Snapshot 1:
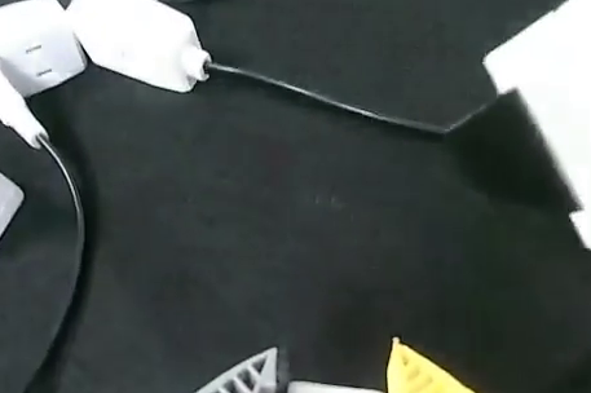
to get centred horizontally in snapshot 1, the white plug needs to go right.
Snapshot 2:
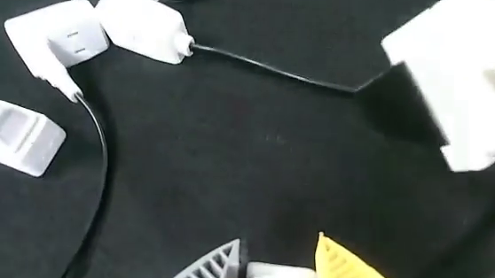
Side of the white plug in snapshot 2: left.
